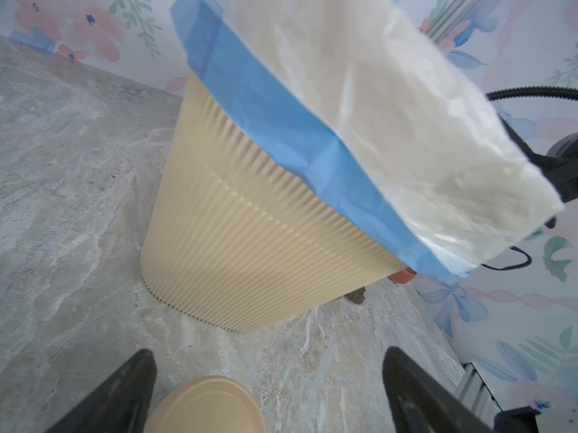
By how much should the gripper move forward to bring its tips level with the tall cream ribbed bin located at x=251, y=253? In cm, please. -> 9.0
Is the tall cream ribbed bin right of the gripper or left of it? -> left
